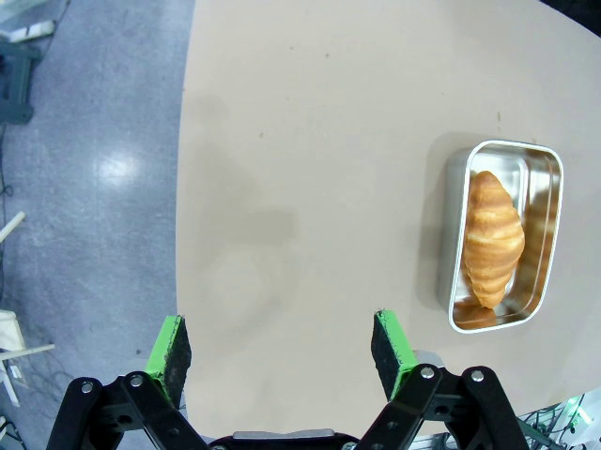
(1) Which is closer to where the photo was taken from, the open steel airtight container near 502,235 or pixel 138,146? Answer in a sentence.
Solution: It looks like the open steel airtight container near 502,235 is nearer.
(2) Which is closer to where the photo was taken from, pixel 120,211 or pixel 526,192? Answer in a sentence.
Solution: It looks like pixel 526,192 is nearer.
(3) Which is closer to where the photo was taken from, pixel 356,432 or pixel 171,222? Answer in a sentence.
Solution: It looks like pixel 356,432 is nearer.
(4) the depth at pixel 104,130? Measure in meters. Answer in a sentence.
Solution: The camera is 1.060 m from pixel 104,130.
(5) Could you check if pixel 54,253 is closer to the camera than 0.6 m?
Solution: No.
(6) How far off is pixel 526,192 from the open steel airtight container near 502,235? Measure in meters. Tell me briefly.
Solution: 0.082 m
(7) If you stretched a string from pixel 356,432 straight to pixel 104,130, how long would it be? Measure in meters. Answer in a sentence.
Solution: That's roughly 1.207 m.
